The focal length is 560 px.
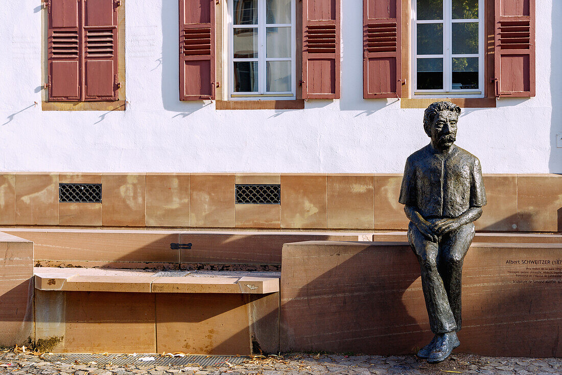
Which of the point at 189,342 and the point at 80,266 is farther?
the point at 80,266

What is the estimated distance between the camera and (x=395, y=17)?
283 inches

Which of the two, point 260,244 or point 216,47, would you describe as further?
point 216,47

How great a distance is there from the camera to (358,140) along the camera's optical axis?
7.25m

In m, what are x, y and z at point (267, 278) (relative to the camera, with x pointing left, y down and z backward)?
(0.12, 0.82, -5.00)

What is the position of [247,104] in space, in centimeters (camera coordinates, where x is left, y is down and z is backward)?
(45, -110, -738)

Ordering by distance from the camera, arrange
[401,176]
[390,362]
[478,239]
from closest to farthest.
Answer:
[390,362] → [478,239] → [401,176]

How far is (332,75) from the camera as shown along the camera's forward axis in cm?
724

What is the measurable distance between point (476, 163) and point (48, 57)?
5.88m

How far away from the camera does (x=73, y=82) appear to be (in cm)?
752

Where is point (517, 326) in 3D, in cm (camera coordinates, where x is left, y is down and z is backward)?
(-201, 118, -472)

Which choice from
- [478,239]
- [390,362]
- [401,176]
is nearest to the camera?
[390,362]

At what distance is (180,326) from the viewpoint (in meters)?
5.06

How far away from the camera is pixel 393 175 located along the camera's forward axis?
7.06 meters

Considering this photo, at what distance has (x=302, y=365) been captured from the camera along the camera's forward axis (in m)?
4.62

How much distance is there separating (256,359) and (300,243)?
1.07 m

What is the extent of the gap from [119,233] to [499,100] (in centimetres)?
496

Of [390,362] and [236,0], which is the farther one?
[236,0]

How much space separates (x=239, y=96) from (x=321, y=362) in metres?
4.13

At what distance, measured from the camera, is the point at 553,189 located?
688 centimetres

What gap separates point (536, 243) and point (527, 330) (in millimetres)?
795

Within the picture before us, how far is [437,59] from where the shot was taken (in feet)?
24.4

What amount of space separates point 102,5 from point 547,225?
6.44 meters
